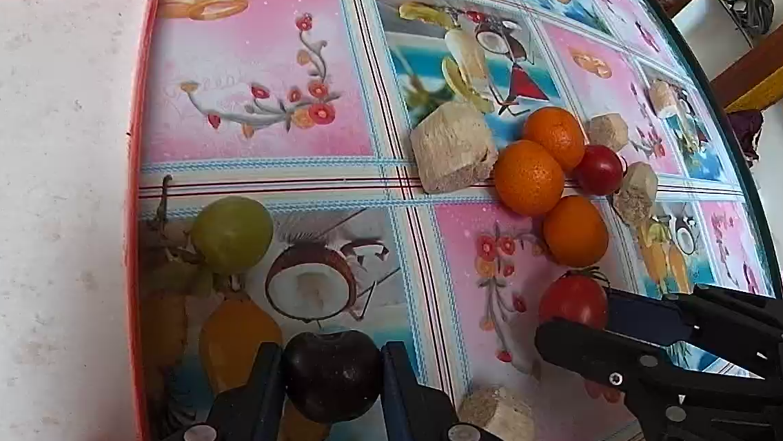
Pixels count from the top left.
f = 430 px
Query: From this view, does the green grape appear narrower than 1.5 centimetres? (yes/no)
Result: no
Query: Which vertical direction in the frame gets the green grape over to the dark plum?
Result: down
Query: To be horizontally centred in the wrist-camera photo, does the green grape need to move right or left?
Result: right
